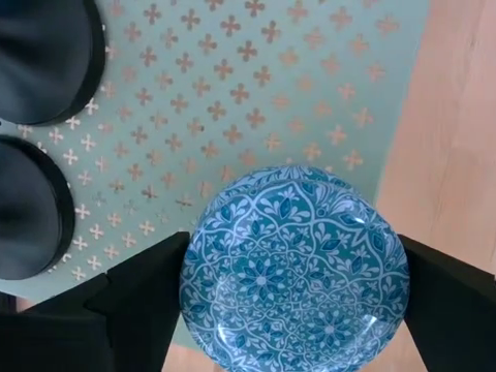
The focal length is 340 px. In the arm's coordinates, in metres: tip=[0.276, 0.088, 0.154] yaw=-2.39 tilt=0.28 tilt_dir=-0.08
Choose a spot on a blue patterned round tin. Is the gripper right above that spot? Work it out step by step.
Blue patterned round tin: pixel (295, 269)
Where the gripper would land: (287, 247)
Error right in the picture: about 0.004 m
Error up in the picture: about 0.002 m
Picture right, in the arm's axes = (cos(yaw), sin(yaw)) = (cos(-2.39), sin(-2.39)) = (-0.731, -0.683)
Picture up, in the arm's axes = (-sin(yaw), cos(yaw)) = (0.683, -0.731)
Move = error right * picture right + error up * picture up = 0.004 * (-0.731, -0.683) + 0.002 * (0.683, -0.731) = (-0.002, -0.004) m
Target = tip + move = (0.276, 0.088) + (-0.002, -0.004) = (0.274, 0.084) m
Distance to move = sqrt((-0.002)^2 + (-0.004)^2) = 0.004 m
Lined up (within 0.02 m)? 0.004 < 0.02, so yes
